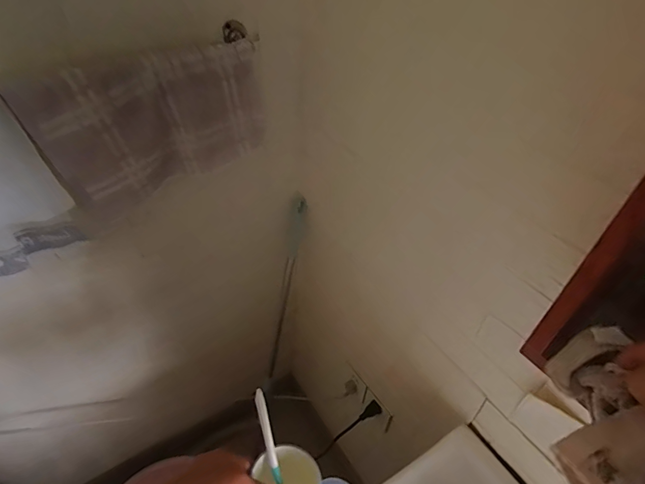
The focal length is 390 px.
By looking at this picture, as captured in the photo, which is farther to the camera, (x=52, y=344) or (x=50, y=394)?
(x=50, y=394)

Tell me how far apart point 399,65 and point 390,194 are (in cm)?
26.6

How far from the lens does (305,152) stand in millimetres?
814

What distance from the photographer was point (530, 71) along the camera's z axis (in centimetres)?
76.5

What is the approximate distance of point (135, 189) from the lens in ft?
1.97

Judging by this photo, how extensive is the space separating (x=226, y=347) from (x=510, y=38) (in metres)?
0.92

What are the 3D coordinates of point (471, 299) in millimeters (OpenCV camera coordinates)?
(330, 128, 897)

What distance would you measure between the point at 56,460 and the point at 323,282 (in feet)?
2.48

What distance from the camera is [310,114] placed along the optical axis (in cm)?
78.2

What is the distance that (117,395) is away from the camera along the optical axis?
902 mm

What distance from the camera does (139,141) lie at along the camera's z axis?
21.76 inches

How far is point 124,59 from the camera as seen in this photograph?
0.47m

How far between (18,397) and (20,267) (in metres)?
0.37

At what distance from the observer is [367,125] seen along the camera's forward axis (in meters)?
0.81

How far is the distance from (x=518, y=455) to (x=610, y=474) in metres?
0.40

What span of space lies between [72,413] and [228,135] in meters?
0.74

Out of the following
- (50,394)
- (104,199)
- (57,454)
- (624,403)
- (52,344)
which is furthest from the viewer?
(57,454)

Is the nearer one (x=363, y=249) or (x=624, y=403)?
(x=624, y=403)

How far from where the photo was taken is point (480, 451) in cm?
64.0

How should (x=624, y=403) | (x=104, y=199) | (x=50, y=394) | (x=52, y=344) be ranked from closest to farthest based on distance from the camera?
(x=624, y=403)
(x=104, y=199)
(x=52, y=344)
(x=50, y=394)

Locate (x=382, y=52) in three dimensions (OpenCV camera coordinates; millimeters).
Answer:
(110, -357, 742)

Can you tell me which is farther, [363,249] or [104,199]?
[363,249]

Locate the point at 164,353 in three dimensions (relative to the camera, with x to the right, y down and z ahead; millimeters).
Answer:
(-383, 268, 913)
